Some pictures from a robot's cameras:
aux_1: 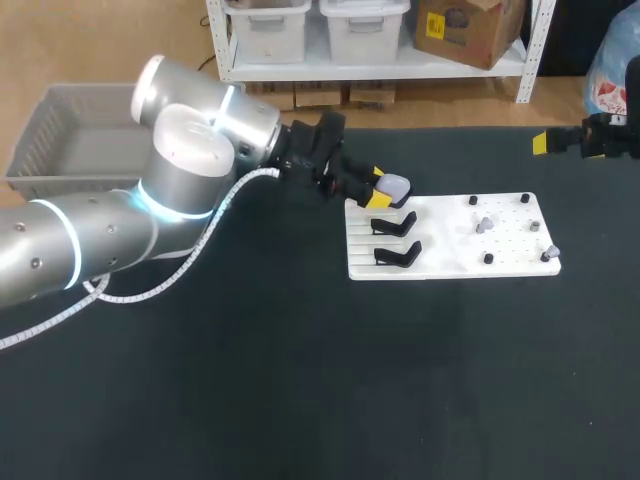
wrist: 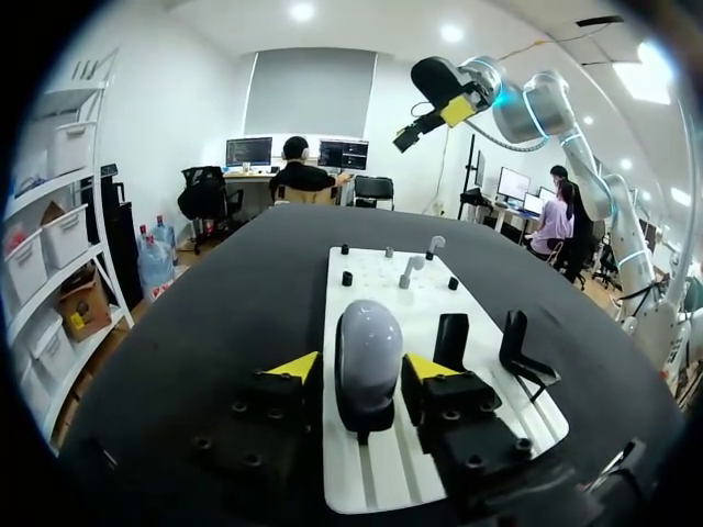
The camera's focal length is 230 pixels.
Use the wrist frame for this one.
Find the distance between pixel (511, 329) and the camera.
13.8 cm
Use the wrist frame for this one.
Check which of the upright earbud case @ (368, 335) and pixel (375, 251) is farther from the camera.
pixel (375, 251)
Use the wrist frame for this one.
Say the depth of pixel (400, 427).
10.2 cm
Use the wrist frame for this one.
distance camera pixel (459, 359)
12.7 cm
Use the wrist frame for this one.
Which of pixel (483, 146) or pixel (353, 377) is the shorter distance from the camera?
pixel (353, 377)
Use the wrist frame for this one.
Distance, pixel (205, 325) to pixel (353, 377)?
15.0 cm
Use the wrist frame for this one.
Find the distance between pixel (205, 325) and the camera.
16.0 cm
